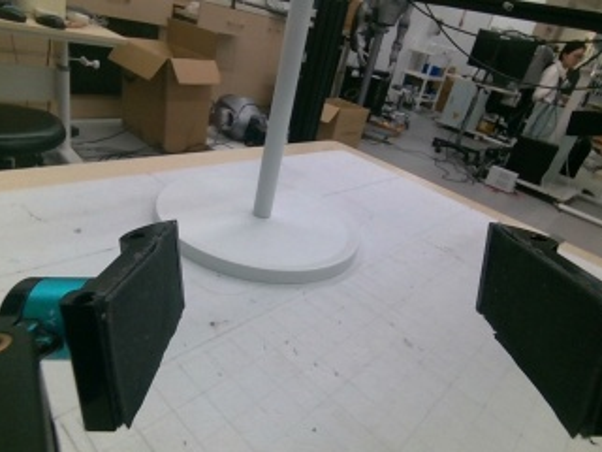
more distant of the spot at (14, 179) / the spot at (567, 270) - the spot at (14, 179)
camera distance difference the spot at (239, 34) vs the spot at (320, 70) - 54.6 inches
the spot at (347, 234) distance to camera - 16.8 inches
distance from camera to the spot at (213, 19) - 105.0 inches
depth to the spot at (256, 420) - 8.8 inches
est. distance the spot at (213, 19) to the spot at (14, 179) - 104.1 inches
